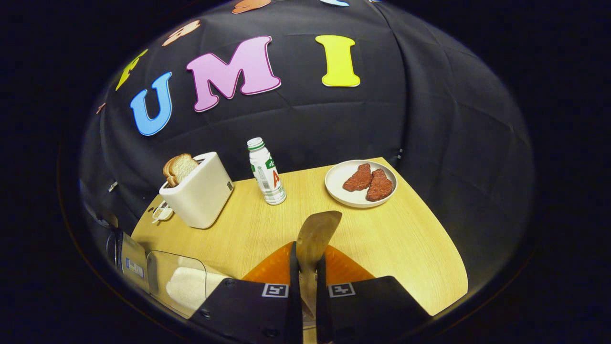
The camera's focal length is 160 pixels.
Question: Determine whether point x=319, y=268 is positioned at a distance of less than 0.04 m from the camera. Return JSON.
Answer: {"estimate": false}

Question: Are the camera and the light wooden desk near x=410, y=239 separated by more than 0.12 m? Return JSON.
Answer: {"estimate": true}

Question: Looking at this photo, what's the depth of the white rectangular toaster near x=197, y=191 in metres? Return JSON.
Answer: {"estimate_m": 0.330}

